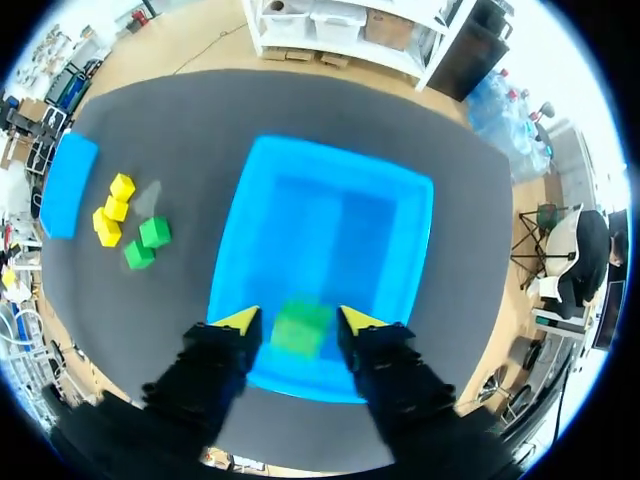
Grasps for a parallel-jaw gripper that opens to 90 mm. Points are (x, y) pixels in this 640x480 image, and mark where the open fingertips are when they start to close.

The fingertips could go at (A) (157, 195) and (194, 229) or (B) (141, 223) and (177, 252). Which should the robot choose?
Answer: B

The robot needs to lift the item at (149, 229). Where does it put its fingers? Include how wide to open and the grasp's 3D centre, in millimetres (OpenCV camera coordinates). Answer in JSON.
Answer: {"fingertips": [[145, 219], [176, 246]], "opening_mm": 76, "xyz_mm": [-200, -2, 235]}

